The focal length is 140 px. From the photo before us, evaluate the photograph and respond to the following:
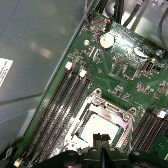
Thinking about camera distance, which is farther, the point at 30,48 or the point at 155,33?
the point at 155,33

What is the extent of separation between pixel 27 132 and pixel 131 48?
0.619 ft

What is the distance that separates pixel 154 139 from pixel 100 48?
14.6 centimetres

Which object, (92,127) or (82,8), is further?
(92,127)

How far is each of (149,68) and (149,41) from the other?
1.54 inches

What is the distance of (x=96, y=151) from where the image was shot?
106mm

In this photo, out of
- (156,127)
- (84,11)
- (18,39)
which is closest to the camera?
(18,39)

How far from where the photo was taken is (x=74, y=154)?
0.102 meters

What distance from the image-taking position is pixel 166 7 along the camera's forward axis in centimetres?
19.4

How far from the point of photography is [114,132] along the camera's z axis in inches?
7.26

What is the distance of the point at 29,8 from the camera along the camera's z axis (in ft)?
0.278

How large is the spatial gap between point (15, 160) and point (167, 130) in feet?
0.712

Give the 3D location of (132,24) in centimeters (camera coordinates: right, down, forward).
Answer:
(7.2, -8.9, 20.2)

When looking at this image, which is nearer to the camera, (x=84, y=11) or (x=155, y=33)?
(x=84, y=11)

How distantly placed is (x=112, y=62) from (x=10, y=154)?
0.627 ft

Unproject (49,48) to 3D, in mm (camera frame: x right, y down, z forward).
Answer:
(-34, -36, 141)

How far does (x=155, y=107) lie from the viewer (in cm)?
17.0

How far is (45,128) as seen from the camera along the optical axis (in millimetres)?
199

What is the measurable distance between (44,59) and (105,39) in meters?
0.089

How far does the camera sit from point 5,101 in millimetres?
115

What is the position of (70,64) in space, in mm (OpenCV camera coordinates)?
(-17, -24, 178)

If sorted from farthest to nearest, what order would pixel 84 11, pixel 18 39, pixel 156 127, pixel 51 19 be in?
pixel 156 127 > pixel 84 11 > pixel 51 19 > pixel 18 39

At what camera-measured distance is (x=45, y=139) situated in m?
0.200
